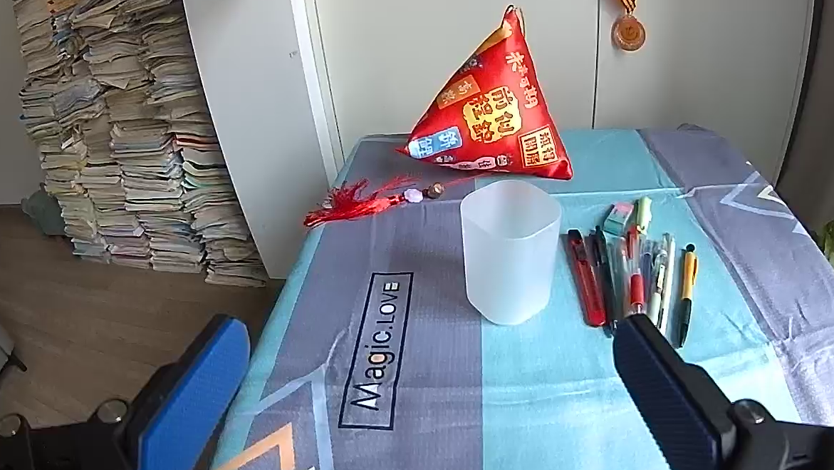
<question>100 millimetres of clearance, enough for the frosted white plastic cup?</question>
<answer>yes</answer>
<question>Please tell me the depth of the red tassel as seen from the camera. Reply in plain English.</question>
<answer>The depth is 504 millimetres.</answer>
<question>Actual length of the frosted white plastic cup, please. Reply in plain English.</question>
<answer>Around 118 millimetres long.</answer>
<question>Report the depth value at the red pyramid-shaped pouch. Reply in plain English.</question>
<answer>Its depth is about 470 millimetres.</answer>
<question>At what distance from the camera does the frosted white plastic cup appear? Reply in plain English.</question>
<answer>303 millimetres.</answer>
